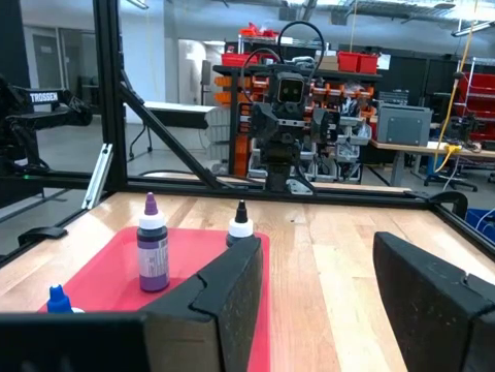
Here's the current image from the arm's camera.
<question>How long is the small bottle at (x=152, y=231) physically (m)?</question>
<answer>Roughly 0.117 meters.</answer>
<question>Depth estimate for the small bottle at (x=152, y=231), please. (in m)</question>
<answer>I'd say 0.382 meters.</answer>
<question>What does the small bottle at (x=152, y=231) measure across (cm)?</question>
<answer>3.3 centimeters, roughly.</answer>
